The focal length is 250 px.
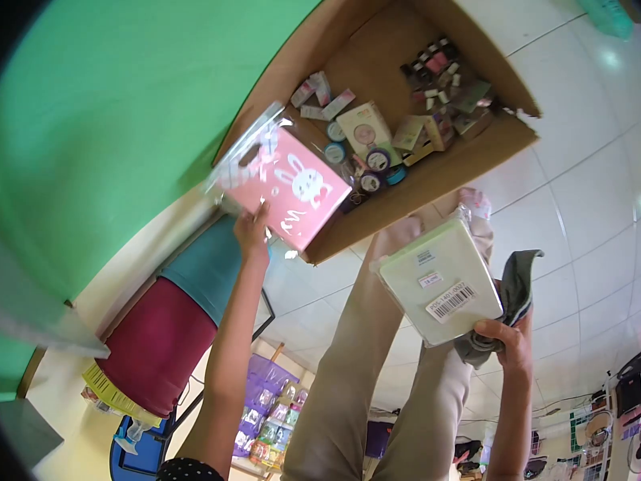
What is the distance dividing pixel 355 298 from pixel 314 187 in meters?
0.21

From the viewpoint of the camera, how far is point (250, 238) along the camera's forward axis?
0.38 meters

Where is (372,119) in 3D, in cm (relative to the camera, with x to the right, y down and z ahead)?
(10.2, -25.1, 45.6)

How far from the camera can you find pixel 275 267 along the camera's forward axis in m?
1.15

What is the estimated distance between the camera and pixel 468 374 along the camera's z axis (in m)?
0.30

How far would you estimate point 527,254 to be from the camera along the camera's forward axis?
0.590ft

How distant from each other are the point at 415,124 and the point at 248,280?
41.8 centimetres

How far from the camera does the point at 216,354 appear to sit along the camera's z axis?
0.28 m

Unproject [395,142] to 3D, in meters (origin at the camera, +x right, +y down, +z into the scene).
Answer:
(0.154, -0.207, 0.472)

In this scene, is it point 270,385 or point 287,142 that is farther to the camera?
point 270,385

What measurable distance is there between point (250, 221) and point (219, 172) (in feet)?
0.33

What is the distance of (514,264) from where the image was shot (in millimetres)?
205

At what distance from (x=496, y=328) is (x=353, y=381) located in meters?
0.24

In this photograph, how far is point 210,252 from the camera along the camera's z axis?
763 mm

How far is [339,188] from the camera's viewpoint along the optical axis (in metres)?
0.43

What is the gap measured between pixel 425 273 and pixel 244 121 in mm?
427

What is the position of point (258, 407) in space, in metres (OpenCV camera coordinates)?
(-0.397, 0.997, 1.204)

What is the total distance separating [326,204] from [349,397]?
1.078 feet

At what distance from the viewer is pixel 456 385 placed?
0.28 meters
